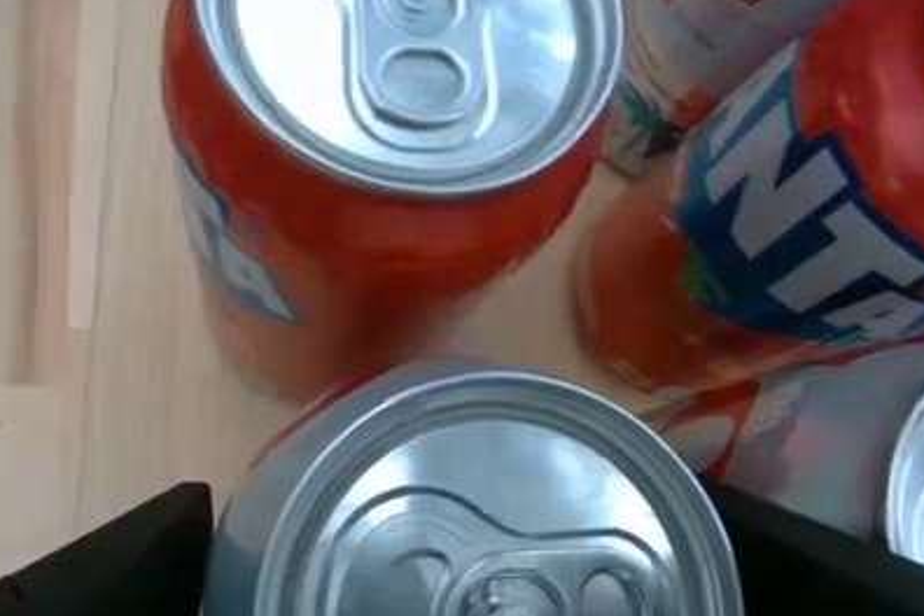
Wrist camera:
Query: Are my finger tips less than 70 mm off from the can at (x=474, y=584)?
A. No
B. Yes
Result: B
